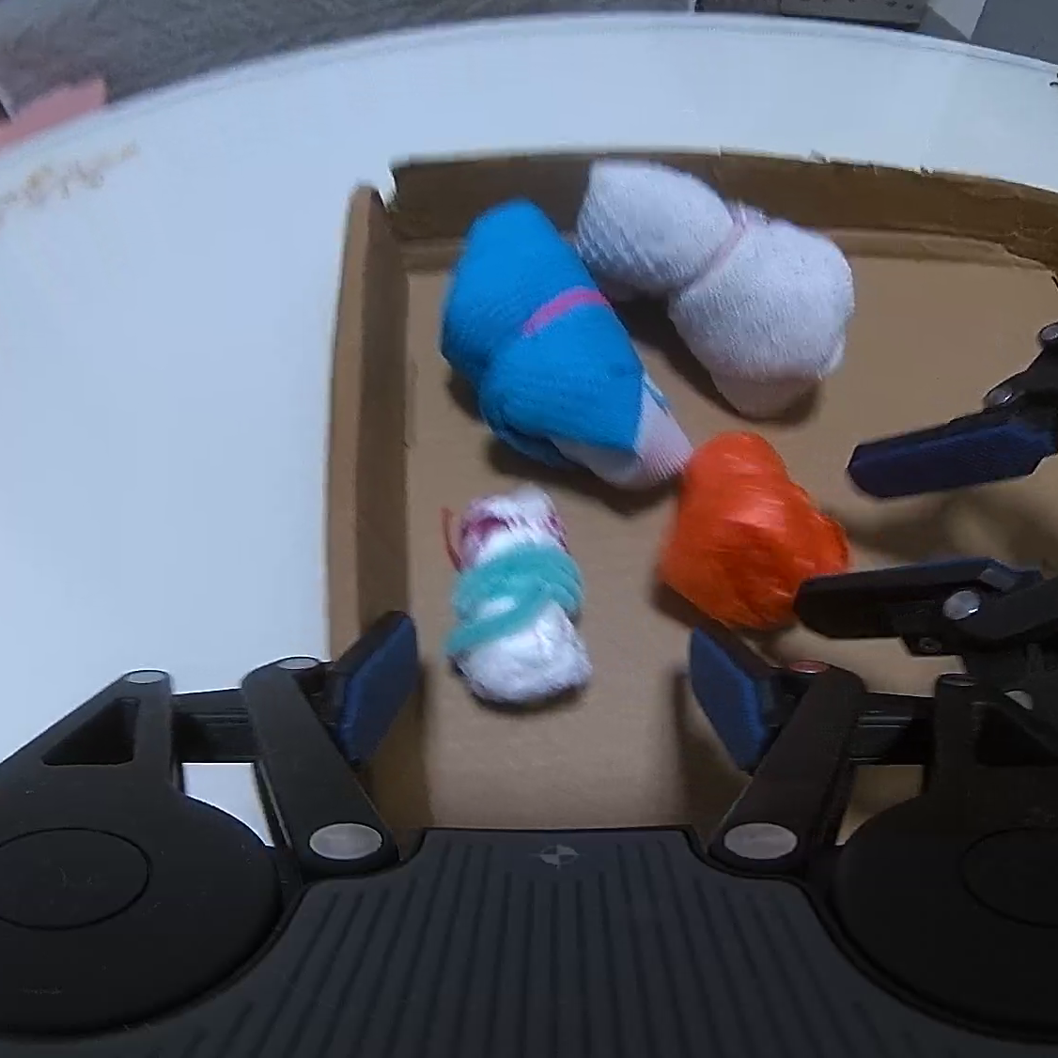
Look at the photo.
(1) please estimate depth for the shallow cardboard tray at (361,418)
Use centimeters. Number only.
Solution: 16.6
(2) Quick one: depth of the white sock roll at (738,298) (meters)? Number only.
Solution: 0.179
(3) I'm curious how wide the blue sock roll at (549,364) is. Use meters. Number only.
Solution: 0.043
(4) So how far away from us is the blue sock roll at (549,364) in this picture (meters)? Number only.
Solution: 0.171
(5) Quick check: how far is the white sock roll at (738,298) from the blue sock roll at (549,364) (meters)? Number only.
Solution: 0.055
